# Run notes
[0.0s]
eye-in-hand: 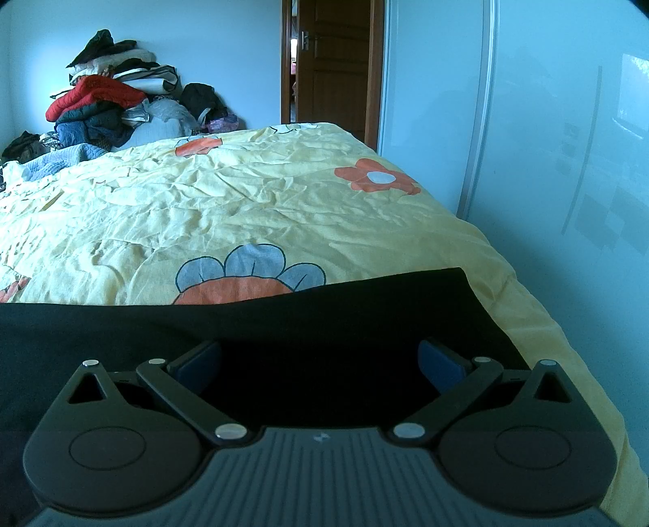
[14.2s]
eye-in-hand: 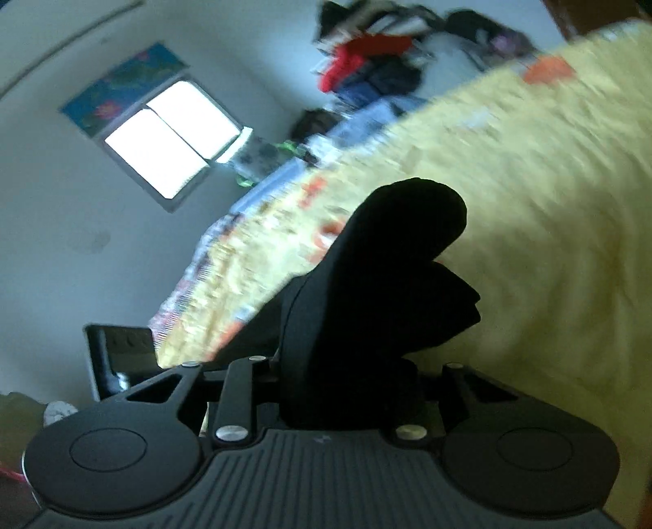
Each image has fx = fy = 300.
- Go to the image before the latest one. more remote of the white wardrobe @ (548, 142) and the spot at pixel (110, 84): the spot at pixel (110, 84)
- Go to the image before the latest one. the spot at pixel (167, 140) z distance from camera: 0.504 m
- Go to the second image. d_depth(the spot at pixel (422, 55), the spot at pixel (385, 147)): 0.904 m
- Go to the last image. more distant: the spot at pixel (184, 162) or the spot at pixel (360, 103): the spot at pixel (184, 162)
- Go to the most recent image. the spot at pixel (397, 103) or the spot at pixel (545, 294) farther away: the spot at pixel (397, 103)
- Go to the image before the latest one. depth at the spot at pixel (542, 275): 0.457 m
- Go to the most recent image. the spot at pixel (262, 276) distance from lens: 0.583 m
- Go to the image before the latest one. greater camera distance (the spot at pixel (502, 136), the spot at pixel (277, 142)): the spot at pixel (502, 136)
